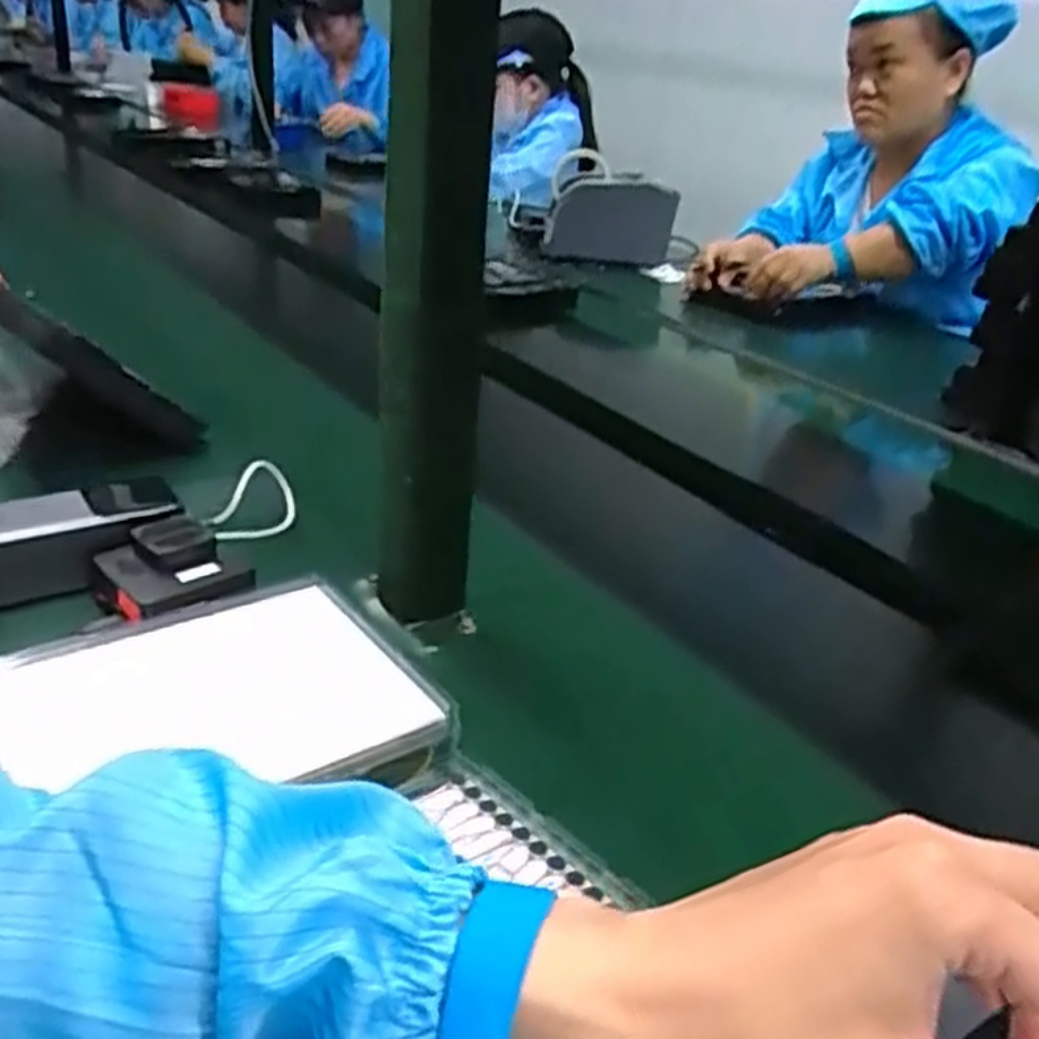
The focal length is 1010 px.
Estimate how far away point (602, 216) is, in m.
1.66
